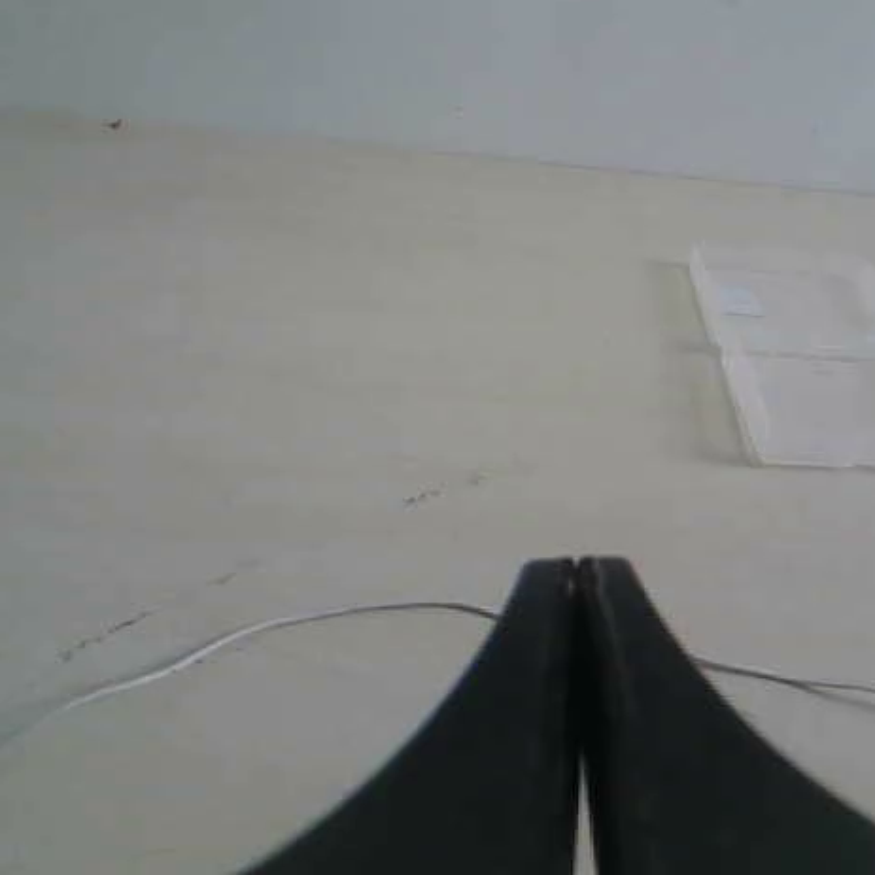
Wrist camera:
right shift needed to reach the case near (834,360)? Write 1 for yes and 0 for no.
1
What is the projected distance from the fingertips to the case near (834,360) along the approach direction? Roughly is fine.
37 centimetres
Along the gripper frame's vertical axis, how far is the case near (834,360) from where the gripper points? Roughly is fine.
9 centimetres down
